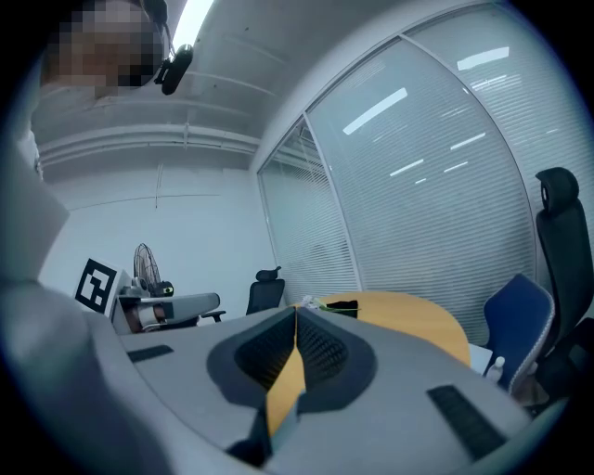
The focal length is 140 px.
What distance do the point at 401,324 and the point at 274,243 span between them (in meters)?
1.584

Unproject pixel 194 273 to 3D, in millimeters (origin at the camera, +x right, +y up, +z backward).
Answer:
(-1203, -433, -1363)

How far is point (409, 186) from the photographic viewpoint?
62.4cm

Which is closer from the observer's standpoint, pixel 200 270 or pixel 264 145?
pixel 200 270

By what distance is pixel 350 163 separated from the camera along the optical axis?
2.907ft

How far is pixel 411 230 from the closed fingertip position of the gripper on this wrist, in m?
0.840

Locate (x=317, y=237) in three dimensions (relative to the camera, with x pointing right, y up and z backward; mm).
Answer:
(170, -10, -1196)

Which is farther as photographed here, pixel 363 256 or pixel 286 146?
pixel 286 146

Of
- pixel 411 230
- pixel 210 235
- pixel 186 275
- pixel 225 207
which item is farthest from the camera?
pixel 225 207

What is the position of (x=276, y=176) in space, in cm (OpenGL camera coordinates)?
(-27.5, 73.3, -163.0)

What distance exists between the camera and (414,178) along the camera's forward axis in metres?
0.598

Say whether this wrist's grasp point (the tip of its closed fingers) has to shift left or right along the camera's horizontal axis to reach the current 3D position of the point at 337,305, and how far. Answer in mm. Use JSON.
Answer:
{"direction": "right", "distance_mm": 228}

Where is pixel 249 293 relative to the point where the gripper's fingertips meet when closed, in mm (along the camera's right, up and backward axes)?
(-616, -680, -1528)

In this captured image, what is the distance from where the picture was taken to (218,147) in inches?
63.26

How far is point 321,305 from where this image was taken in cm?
65.8

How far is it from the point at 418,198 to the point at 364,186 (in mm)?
343

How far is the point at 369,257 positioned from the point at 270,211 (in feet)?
4.404

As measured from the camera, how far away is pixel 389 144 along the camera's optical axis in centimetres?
66.2

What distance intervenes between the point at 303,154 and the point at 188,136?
1500 millimetres

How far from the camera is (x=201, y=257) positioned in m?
1.455

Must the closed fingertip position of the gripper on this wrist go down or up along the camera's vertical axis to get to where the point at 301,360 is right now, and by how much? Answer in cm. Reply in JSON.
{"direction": "down", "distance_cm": 38.0}

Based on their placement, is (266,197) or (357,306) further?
(266,197)

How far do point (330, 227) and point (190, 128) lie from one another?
195.4 centimetres

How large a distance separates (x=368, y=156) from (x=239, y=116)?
7.664ft

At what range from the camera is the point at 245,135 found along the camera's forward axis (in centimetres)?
163.8

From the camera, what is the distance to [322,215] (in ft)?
3.725

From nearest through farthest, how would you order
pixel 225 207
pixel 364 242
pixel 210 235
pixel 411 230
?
pixel 411 230
pixel 364 242
pixel 210 235
pixel 225 207
